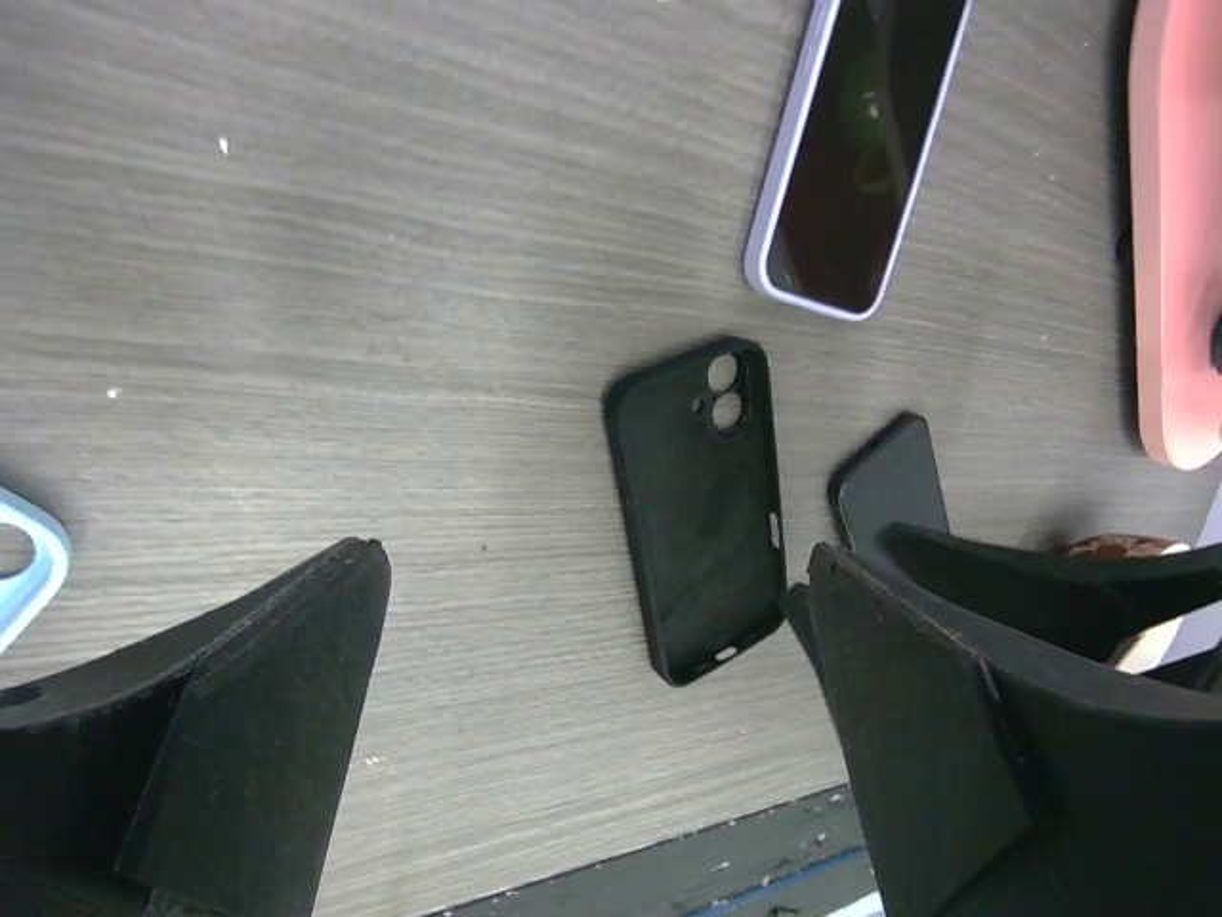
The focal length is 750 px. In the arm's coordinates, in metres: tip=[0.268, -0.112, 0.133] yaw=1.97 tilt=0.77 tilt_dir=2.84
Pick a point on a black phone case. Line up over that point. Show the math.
Black phone case: at (697, 486)
Going straight down, the gripper lands at: (403, 421)
Error right in the image ≈ 0.123 m
Error up in the image ≈ -0.045 m
Image right, in the arm's axes = (cos(yaw), sin(yaw)) = (cos(1.97), sin(1.97)) = (-0.389, 0.921)
Image up, in the arm's axes = (-sin(yaw), cos(yaw)) = (-0.921, -0.389)
Move = error right * image right + error up * image up = 0.123 * (-0.389, 0.921) + (-0.045) * (-0.921, -0.389) = (-0.006, 0.131) m
Target = tip + move = (0.268, -0.112) + (-0.006, 0.131) = (0.262, 0.019) m
Distance to move = sqrt((-0.006)^2 + 0.131^2) = 0.131 m
Lined up to begin with (within 0.02 m)? 0.131 >= 0.02, so no
